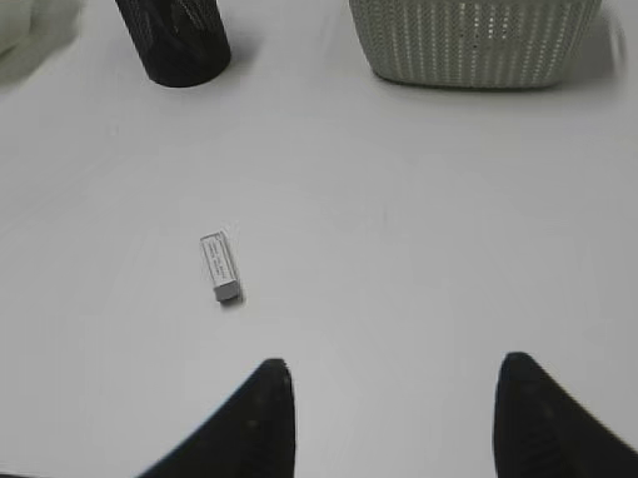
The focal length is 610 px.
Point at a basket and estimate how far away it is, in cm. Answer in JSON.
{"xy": [423, 43], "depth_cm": 46.5}
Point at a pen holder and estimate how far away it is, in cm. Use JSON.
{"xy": [179, 34], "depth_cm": 48.6}
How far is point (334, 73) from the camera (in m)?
0.52
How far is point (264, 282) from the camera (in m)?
0.39
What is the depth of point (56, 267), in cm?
40.7
